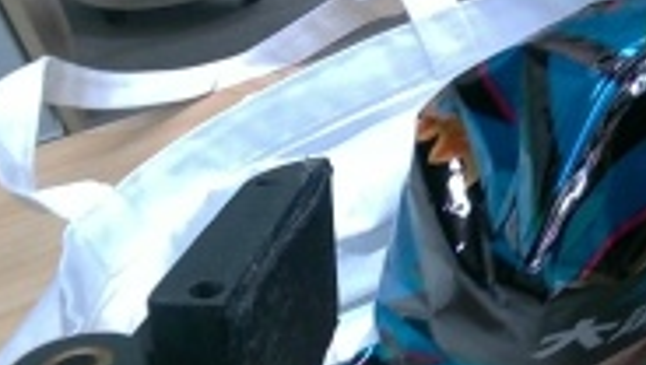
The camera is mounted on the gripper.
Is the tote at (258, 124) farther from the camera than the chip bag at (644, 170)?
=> Yes.
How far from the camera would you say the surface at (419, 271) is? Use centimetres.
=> 22.4 cm.
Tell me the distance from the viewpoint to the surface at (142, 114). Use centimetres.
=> 49.7 cm.
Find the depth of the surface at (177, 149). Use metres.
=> 0.338 m.
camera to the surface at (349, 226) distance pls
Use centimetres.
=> 34.2 cm.
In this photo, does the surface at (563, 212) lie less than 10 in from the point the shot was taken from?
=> Yes.
